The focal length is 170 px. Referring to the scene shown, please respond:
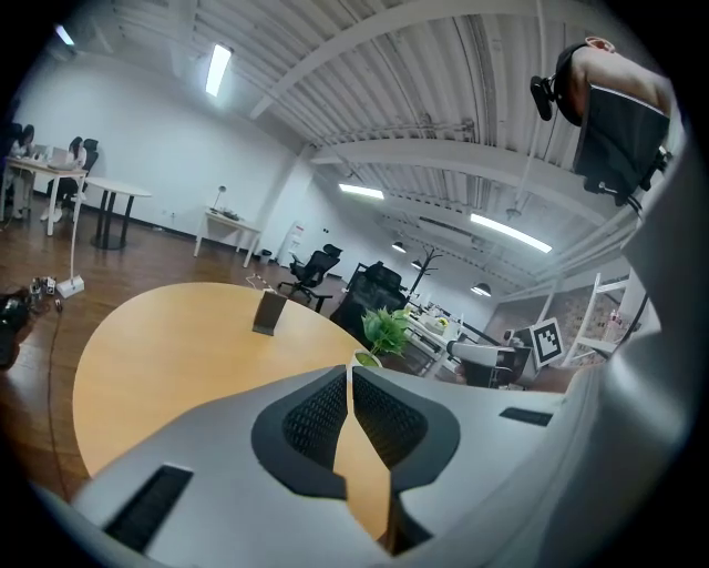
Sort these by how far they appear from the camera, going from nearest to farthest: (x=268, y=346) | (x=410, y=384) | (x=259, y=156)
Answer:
(x=410, y=384)
(x=268, y=346)
(x=259, y=156)

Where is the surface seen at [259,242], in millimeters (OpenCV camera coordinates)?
(-2068, -834, 3561)

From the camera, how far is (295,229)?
4.04m

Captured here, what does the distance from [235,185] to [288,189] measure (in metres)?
1.17

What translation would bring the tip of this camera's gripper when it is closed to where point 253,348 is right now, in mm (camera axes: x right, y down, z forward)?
(-314, 172, 357)

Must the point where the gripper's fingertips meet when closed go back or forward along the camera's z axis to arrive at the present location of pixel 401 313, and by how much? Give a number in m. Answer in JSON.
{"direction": "forward", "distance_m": 0.424}

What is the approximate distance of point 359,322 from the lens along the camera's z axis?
1.44m

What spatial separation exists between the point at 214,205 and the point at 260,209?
3.444 feet

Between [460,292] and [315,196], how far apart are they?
5161 mm

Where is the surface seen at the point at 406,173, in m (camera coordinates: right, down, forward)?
(1.147, -2.114, 2.951)

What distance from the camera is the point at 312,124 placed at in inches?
98.79

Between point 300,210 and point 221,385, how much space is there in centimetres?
455.2

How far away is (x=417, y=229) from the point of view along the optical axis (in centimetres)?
494.0

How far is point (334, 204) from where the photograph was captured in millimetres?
4853

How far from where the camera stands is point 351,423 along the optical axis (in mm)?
370

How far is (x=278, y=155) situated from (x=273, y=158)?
13.8 centimetres

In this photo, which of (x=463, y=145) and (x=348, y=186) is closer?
(x=463, y=145)

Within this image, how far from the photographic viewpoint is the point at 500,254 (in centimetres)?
345.2

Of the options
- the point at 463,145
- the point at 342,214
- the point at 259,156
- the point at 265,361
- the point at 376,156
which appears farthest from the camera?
the point at 342,214

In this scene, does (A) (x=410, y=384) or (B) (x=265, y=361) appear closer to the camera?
(A) (x=410, y=384)

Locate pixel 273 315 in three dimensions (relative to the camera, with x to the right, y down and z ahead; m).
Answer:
(-0.278, 0.136, 0.572)

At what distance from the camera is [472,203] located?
263.7 centimetres

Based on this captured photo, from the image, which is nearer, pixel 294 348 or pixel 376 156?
pixel 294 348

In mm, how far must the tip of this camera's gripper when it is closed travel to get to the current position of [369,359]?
530

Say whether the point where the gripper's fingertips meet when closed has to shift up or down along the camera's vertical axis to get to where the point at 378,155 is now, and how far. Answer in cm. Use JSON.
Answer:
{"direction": "up", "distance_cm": 198.0}

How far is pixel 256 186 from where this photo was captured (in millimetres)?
3106

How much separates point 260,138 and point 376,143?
7.818 ft
